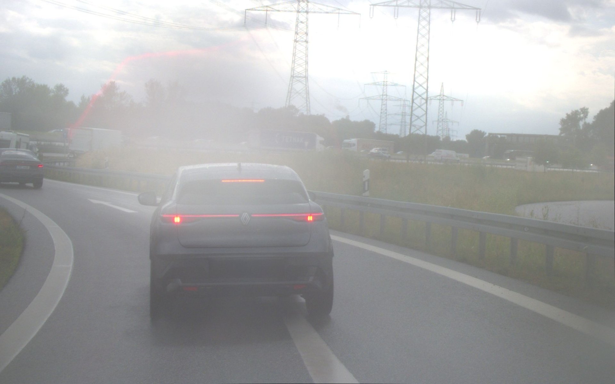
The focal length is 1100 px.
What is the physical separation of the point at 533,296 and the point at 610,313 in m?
1.44

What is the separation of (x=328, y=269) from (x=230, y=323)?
3.19 feet

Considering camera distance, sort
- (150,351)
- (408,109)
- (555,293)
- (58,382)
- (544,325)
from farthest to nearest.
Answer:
(408,109), (555,293), (544,325), (150,351), (58,382)

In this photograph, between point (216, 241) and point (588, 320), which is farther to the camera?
point (588, 320)

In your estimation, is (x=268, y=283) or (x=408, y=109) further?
(x=408, y=109)

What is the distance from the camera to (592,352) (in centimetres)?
878

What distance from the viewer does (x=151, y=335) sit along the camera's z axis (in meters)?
9.44

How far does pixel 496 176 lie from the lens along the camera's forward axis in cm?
7177

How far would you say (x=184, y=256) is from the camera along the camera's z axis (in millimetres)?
9457

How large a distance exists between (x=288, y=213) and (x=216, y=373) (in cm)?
209

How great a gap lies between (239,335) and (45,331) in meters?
1.93

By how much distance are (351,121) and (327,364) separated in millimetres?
14085

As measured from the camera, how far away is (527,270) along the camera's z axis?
1517 centimetres

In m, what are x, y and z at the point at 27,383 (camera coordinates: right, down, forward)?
(-1.93, 1.35, 7.64)

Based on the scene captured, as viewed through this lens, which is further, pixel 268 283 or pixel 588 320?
pixel 588 320

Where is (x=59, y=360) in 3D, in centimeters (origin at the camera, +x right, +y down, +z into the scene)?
(-193, 134, 860)

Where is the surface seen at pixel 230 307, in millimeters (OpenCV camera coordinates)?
(-651, 1029, 9490)

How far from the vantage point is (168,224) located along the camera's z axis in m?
9.44

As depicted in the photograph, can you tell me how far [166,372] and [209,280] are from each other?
86cm

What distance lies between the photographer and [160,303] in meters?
9.48

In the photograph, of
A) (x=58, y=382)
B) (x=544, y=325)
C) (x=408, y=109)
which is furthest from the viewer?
(x=408, y=109)

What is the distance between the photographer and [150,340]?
9355mm

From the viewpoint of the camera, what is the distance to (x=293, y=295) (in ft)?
31.4
